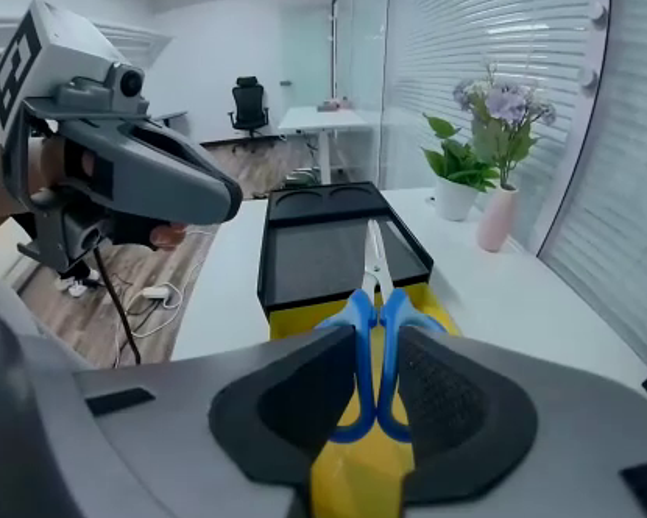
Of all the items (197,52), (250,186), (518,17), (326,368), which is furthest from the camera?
(197,52)

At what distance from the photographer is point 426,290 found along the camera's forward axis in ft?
0.936

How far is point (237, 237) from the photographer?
1.546 feet

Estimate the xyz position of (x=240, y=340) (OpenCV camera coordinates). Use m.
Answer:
(-0.106, 0.105, 0.305)

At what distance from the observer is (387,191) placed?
597 mm

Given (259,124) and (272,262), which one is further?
(259,124)

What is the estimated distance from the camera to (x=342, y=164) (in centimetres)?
299.7

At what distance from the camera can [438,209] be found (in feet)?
1.570

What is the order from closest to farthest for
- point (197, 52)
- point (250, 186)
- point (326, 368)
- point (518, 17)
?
point (326, 368)
point (518, 17)
point (250, 186)
point (197, 52)

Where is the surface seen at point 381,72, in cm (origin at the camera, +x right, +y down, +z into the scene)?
(29.1, -107.2, 107.0)

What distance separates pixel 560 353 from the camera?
0.212 metres

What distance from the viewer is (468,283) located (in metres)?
0.332

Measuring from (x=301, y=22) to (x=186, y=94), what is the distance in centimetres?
257.2

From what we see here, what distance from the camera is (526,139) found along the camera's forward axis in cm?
24.2

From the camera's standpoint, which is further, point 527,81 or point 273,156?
point 273,156

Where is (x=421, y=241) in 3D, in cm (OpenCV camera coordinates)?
(18.8, -3.1, 42.8)

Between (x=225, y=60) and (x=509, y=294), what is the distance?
5.262m

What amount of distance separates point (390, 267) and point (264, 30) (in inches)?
199.35

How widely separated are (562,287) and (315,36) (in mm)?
5018

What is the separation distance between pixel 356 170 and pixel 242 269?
6.724ft

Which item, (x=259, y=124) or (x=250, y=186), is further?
(x=259, y=124)

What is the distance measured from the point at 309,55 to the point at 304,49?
0.148 m

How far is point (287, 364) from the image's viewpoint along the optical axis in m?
0.079
